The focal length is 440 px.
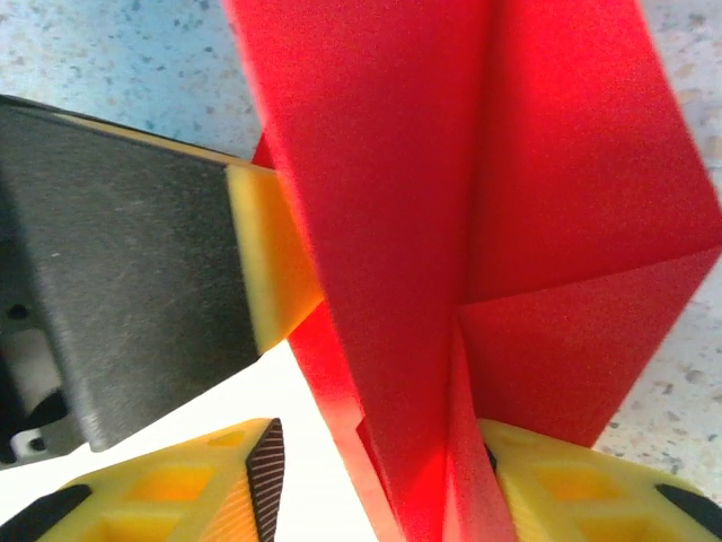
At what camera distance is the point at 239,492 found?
0.213 feet

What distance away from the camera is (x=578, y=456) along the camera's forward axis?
2.78 inches

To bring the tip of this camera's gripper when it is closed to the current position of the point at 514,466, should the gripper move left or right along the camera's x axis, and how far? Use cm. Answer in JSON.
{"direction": "right", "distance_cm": 2.2}

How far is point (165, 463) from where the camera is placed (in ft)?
0.230

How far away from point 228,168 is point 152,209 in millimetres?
14

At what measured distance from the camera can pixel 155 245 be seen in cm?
7.1

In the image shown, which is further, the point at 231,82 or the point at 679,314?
the point at 231,82

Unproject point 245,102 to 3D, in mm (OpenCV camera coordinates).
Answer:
(-33, -48, 122)

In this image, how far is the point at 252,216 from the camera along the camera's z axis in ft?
0.247

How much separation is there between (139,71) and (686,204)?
0.152m

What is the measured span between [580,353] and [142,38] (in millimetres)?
150

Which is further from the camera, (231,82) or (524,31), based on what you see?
(231,82)

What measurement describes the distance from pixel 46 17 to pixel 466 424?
0.192 m

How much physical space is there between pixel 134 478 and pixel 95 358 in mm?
21

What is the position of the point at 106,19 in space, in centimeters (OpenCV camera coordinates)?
(-8.3, -8.3, 14.2)

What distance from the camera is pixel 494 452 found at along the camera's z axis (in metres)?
0.073

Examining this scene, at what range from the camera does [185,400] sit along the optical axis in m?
0.080

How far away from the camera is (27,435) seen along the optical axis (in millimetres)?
81

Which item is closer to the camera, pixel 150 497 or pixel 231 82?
pixel 150 497

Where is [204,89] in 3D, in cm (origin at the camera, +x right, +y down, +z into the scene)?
(-4.6, -5.4, 12.8)

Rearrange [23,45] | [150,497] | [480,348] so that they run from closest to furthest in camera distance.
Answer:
1. [150,497]
2. [480,348]
3. [23,45]

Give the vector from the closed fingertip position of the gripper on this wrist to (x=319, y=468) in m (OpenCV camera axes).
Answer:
(-0.014, 0.024, 0.041)

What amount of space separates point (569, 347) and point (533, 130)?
0.138 ft

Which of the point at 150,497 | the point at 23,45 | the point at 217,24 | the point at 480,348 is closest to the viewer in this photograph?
the point at 150,497

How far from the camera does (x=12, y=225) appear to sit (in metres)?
0.066

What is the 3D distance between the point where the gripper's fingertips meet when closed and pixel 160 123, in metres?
0.115

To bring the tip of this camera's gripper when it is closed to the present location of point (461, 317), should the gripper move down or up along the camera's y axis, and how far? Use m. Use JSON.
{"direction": "up", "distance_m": 0.026}
